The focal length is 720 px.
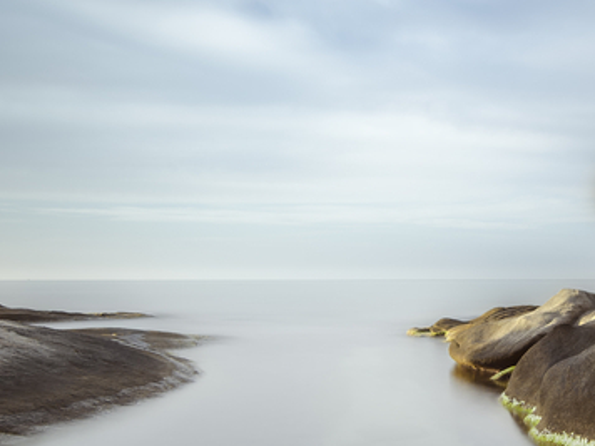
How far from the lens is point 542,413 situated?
9018 mm

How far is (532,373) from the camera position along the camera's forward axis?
10.9m

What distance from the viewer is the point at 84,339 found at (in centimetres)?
1383

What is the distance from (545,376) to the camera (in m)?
10.1

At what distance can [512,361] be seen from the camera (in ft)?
45.4

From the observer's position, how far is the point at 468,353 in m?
15.5

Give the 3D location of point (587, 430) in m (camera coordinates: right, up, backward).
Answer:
(3.38, -2.42, -7.71)

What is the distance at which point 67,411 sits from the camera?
10.1 metres

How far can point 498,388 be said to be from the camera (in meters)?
13.4

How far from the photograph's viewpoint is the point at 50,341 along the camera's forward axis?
41.4 feet
